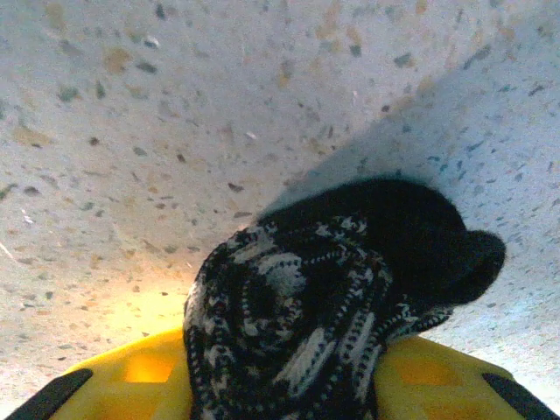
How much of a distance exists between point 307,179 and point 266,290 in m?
0.02

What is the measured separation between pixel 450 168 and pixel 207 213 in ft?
0.18

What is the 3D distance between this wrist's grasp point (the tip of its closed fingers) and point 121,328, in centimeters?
4.5

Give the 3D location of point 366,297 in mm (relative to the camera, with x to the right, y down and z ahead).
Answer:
(16, 16, 64)

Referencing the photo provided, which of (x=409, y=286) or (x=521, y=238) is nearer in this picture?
(x=409, y=286)

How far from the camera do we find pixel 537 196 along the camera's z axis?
8.8 centimetres

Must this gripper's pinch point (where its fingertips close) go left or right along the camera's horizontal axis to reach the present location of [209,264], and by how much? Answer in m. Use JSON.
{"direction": "left", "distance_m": 0.017}

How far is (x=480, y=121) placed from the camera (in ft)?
0.22

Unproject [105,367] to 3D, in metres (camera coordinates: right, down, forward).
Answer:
(-0.033, 0.030, 0.064)

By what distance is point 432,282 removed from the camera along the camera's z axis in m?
0.07

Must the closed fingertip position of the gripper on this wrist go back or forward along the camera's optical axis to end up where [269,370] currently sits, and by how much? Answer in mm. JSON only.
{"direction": "back", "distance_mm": 32}

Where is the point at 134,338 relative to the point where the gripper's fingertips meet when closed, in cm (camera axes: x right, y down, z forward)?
(-4.4, 0.3, 0.5)

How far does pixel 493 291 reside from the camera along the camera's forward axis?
0.399 feet

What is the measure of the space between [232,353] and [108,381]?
22 mm

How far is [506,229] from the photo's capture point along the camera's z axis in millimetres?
96

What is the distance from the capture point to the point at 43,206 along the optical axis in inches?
2.46

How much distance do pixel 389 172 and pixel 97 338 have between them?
0.09m

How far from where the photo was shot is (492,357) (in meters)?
0.17

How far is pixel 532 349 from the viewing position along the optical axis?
0.18 metres

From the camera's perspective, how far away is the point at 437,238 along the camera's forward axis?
2.72 inches

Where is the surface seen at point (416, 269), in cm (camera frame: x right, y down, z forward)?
(2.8, 1.3, 7.1)

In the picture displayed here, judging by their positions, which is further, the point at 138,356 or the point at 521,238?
the point at 521,238

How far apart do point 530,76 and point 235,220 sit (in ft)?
0.21

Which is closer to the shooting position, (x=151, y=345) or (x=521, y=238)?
(x=151, y=345)

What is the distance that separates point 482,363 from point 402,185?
0.04 m
